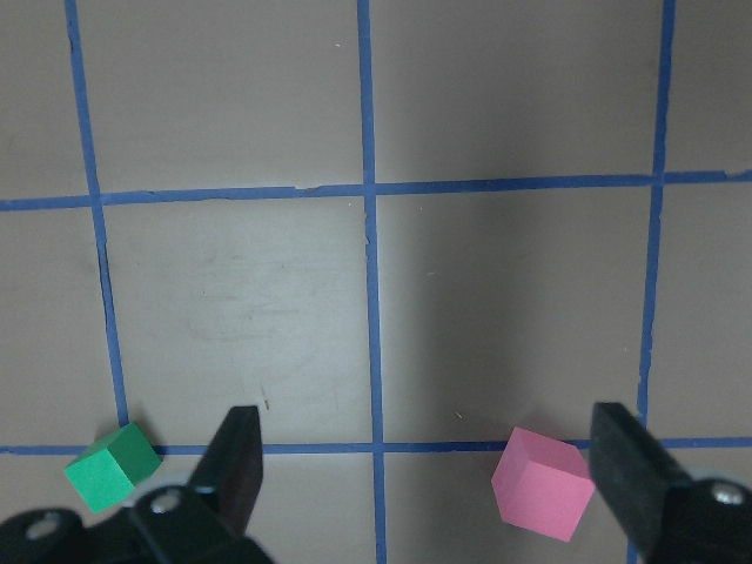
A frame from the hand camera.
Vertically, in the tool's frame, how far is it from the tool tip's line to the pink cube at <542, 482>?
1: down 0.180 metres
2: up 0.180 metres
1
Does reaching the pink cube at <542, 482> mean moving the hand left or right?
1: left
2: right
2
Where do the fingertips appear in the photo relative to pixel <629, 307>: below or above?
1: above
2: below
2
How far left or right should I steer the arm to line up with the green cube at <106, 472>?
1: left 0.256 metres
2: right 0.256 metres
1
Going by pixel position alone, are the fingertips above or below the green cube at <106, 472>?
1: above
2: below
1
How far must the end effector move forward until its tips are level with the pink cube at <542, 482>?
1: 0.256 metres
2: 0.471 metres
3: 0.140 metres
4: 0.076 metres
1
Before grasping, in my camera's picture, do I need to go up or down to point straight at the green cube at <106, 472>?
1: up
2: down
2
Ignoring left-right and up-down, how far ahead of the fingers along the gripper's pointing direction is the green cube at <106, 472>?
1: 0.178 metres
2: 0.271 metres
2
